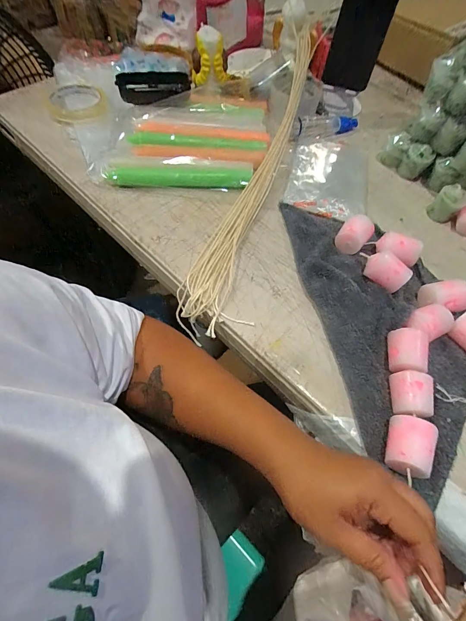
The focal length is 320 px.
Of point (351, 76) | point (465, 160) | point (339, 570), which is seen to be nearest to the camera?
point (339, 570)

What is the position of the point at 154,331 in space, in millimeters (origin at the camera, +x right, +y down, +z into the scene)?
(-80, 21, 322)

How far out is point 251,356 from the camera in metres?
0.356

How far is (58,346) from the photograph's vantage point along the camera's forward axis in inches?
8.19

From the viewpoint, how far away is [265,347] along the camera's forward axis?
0.347m

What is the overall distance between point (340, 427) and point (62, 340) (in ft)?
0.851

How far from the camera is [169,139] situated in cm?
46.2

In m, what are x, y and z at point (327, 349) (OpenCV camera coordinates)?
(0.103, 0.042, 0.347)

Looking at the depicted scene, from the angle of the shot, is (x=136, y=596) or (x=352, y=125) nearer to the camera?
(x=136, y=596)

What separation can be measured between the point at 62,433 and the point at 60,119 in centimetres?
52.2

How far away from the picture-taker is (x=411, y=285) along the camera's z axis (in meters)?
0.392

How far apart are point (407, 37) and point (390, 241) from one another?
2.029 feet

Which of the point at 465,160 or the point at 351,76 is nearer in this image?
the point at 465,160

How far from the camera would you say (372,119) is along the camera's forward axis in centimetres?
57.7

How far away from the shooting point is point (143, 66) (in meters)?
0.492

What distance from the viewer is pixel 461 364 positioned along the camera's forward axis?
34.3cm

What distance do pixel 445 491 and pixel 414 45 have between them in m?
0.893

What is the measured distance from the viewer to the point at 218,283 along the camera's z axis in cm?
37.8

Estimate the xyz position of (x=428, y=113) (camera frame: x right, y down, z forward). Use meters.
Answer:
(0.277, -0.279, 0.449)

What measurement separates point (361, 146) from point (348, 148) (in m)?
0.026

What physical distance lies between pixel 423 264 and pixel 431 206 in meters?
0.124

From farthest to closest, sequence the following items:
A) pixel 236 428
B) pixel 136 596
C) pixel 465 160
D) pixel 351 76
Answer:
pixel 351 76 > pixel 465 160 > pixel 236 428 > pixel 136 596
